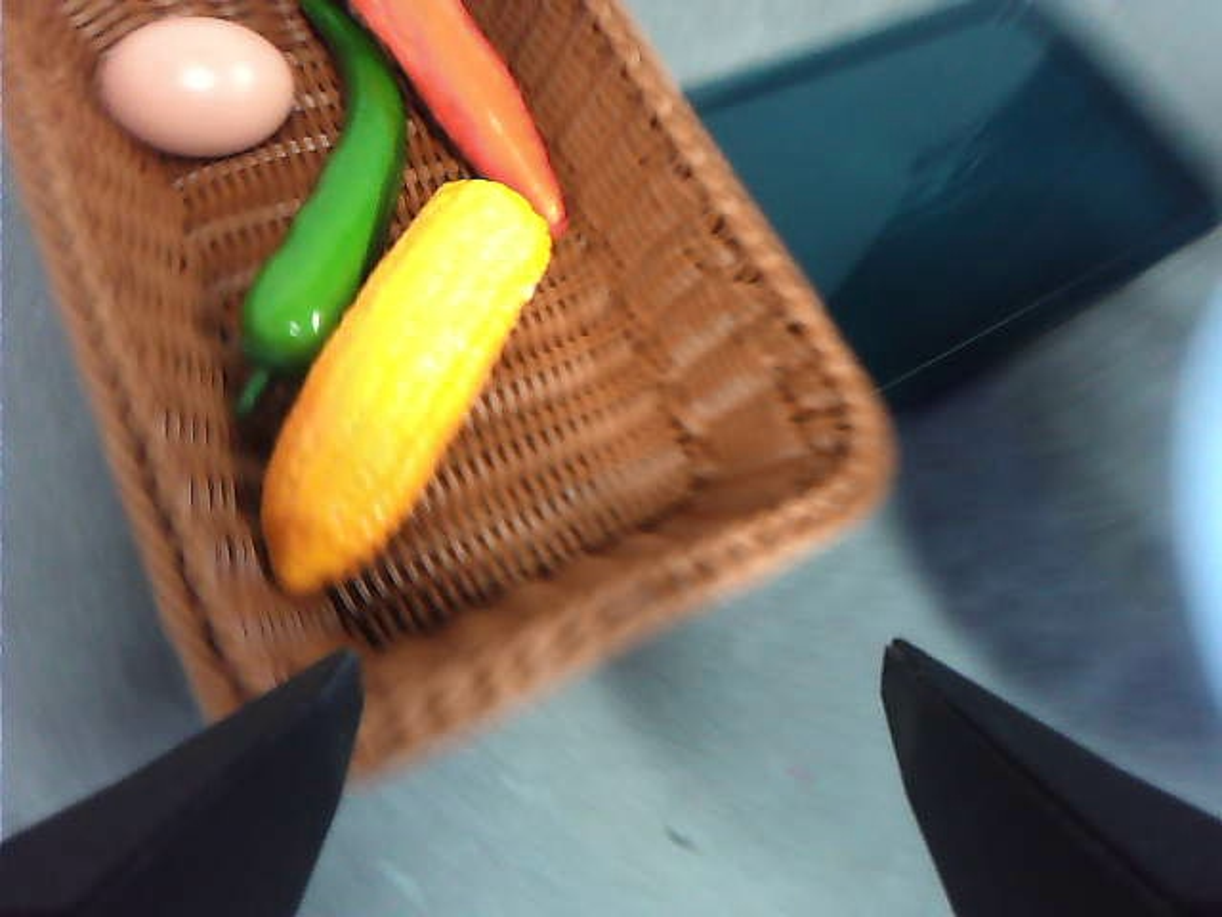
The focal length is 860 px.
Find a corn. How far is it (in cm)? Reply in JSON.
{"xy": [392, 386], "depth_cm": 24.7}
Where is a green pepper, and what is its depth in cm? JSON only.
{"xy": [298, 297], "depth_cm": 26.8}
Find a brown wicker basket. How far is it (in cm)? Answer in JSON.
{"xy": [676, 428], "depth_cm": 30.5}
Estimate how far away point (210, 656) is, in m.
0.202
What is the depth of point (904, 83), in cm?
41.1
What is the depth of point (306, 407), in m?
0.245
